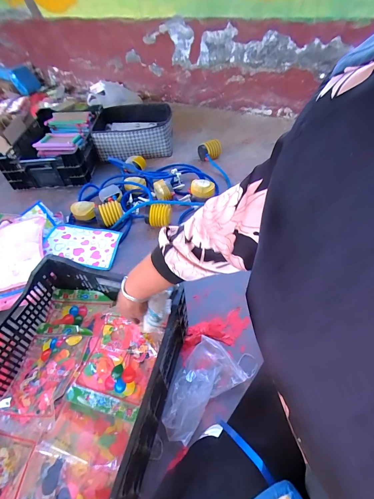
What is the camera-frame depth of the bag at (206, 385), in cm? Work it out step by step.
Edge pixels: (236, 361), (166, 436)
Actual span across the line of sight ≈ 26.5 cm
Span in the image = sqrt((236 - 166)^2 + (436 - 361)^2) = 103 px
Focal length ≈ 250 px
Distance = focal length * actual span / span in the image = 250 * 26.5 / 103 = 64.3 cm
